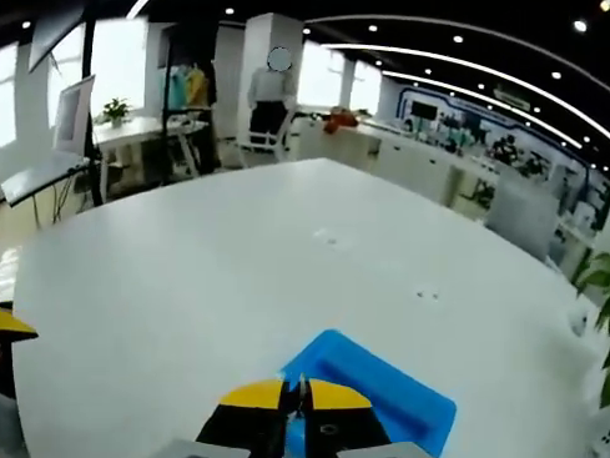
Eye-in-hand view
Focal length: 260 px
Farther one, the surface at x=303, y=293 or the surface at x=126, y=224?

surface at x=126, y=224

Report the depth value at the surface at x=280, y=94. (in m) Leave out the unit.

2.258

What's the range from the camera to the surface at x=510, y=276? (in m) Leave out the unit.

0.520

